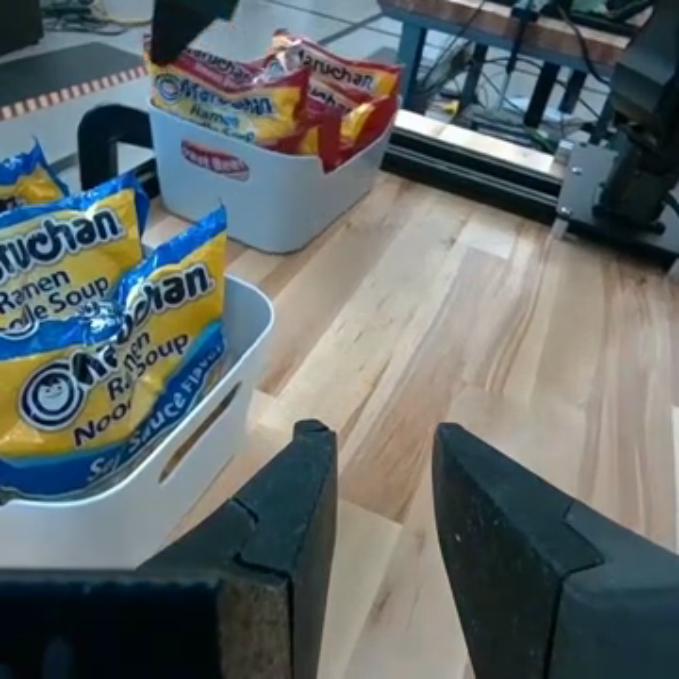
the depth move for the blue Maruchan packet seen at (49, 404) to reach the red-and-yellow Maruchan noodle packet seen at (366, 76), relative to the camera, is farther
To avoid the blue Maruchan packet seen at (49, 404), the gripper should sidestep right.
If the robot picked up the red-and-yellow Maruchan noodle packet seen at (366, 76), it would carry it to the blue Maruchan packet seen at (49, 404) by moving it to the left in the frame.
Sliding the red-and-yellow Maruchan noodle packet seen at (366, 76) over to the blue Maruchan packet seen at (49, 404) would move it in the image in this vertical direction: down.
